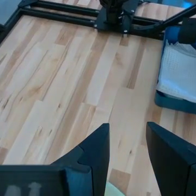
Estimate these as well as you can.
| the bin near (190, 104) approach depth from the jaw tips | 0.31 m |
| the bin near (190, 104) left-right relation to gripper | right |
